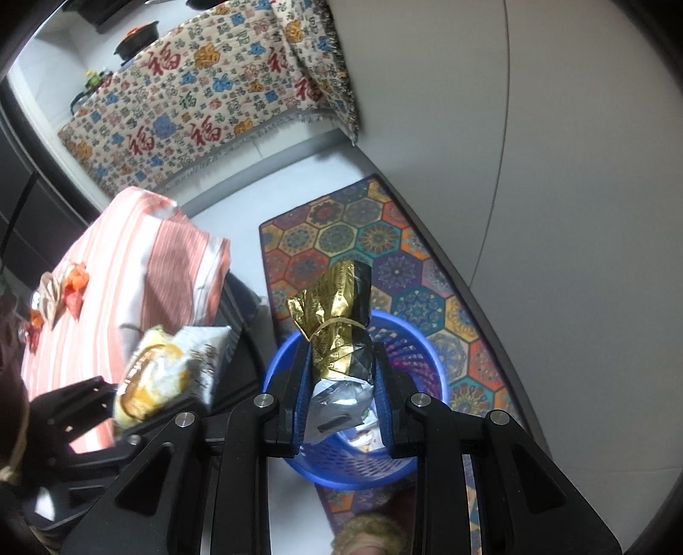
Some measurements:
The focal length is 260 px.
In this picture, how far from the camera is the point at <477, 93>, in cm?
20.8 cm
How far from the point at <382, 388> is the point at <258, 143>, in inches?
43.4 in
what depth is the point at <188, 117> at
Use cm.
70.8 cm
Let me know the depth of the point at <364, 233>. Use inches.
30.8 in
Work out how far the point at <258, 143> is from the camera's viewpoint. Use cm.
94.1 cm
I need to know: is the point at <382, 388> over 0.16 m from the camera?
No
